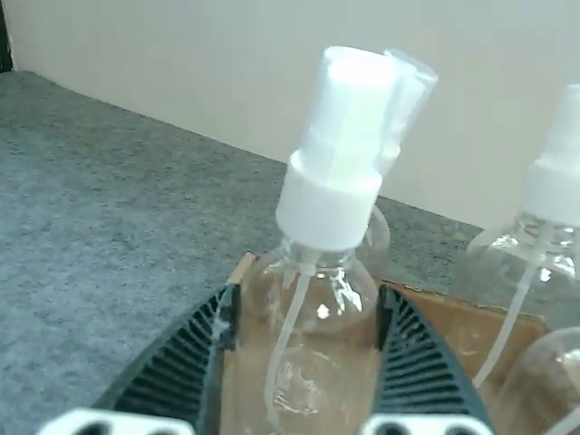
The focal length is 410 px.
**Question:** If you measured straight from the surface at column 91, row 293 to the capped bottle @ column 317, row 263 with a ruler, what would you get, in centimeters?
**Answer:** 17.0 cm

**Question:** Where along the depth axis is the capped bottle @ column 317, row 263, counting from the camera, in centimeters?
**Answer:** 10.9 cm

**Question:** which is deeper the surface at column 65, row 139 or the surface at column 91, row 293
**Answer:** the surface at column 65, row 139

**Question:** Along the viewing direction, how far away is the surface at column 496, row 57, in centimeters?
**Answer:** 30.1 cm

**Question:** Tell me how far into the scene the surface at column 203, row 265 sits, measured from the camera. Answer in centimeters.
**Answer:** 25.9 cm

**Question:** please estimate depth for the surface at column 482, row 290
Answer in centimeters.
**Answer:** 15.5 cm

**Question:** i need the depth for the surface at column 300, row 17
Answer in centimeters.
**Answer:** 35.9 cm

